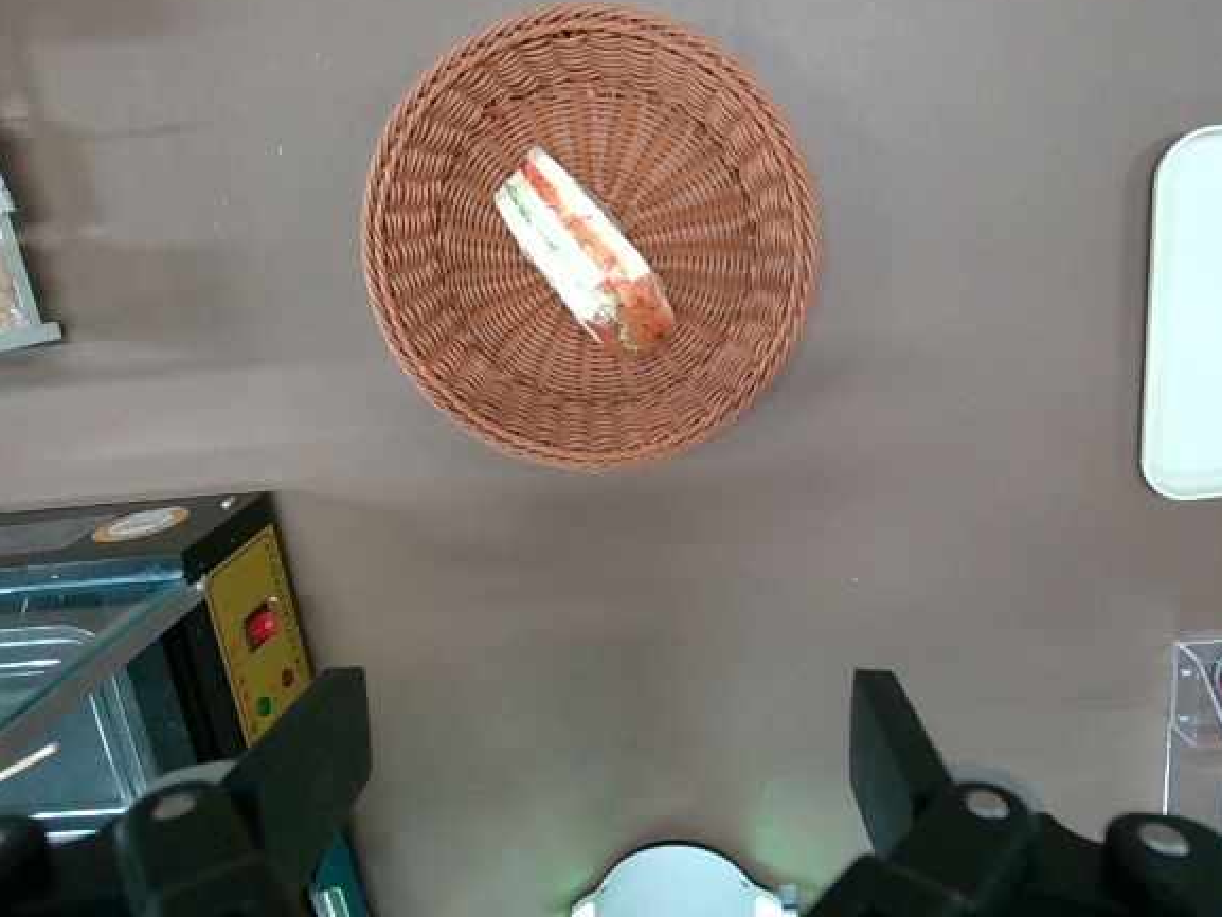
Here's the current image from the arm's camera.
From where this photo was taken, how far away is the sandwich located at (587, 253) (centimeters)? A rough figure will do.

48cm

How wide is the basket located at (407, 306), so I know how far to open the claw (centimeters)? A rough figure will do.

29cm

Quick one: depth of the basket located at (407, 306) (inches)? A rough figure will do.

22in

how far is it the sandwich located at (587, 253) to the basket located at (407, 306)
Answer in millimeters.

150mm

